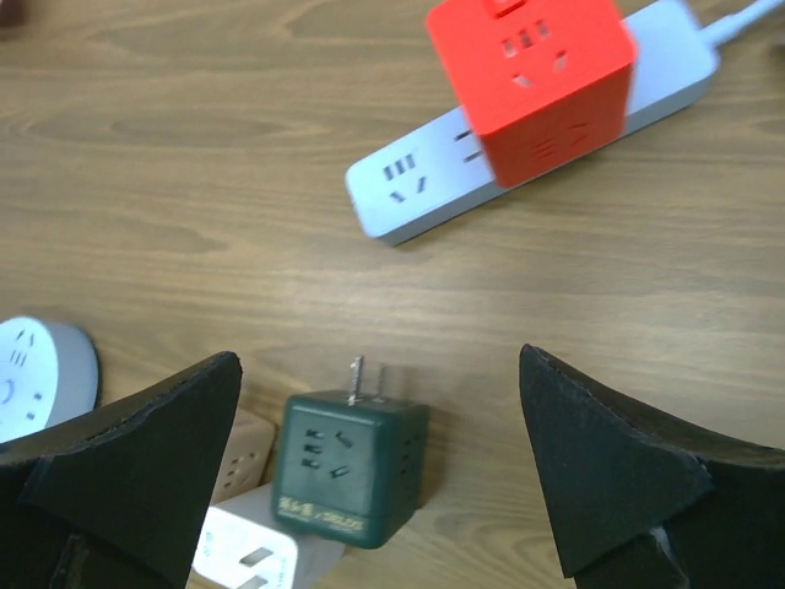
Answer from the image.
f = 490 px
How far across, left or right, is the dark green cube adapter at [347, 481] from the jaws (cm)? I'd say 1.4 cm left.
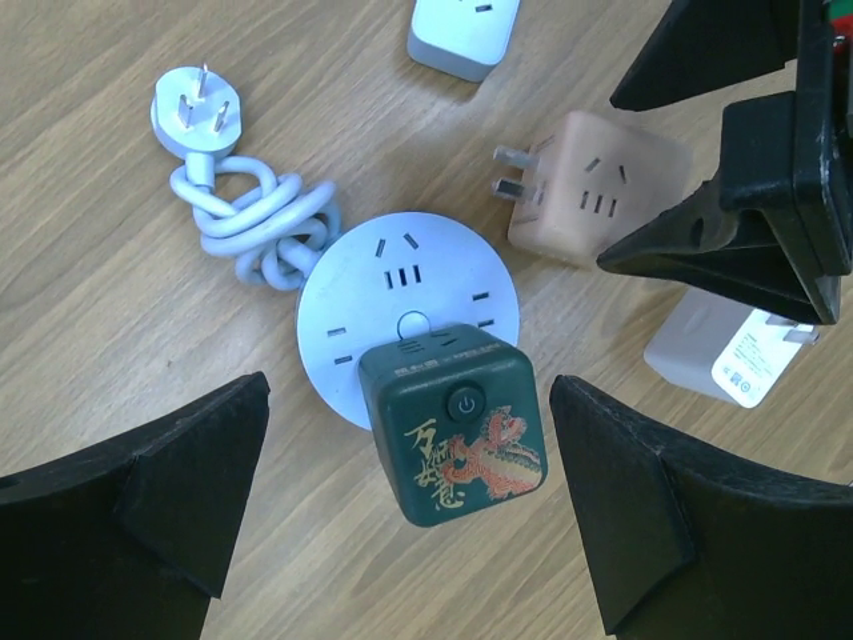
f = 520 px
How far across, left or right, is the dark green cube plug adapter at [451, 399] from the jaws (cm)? I'd say 1.3 cm right.
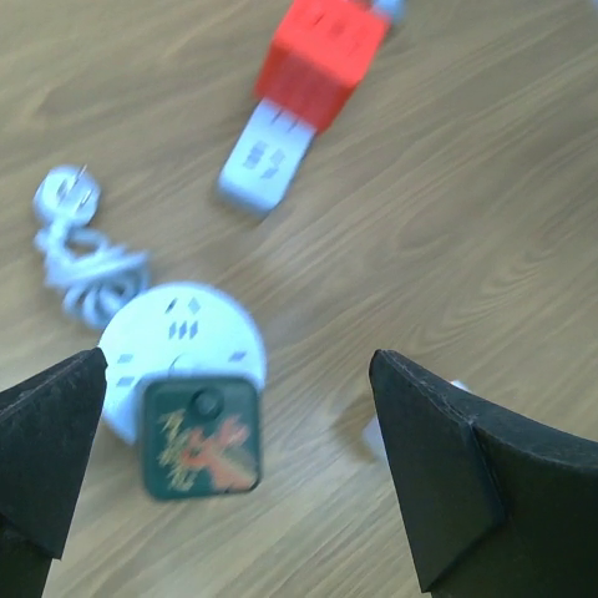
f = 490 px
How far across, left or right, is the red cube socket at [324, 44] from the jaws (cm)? I'd say 4.7 cm right.
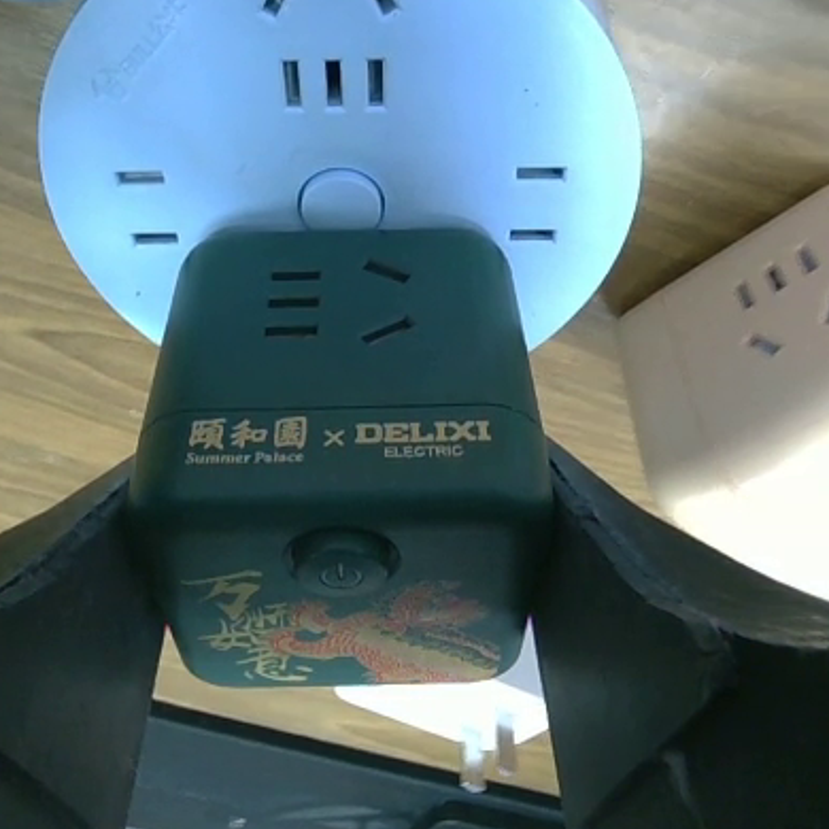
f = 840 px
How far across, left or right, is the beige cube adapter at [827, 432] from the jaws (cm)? I'd say 7.9 cm right.
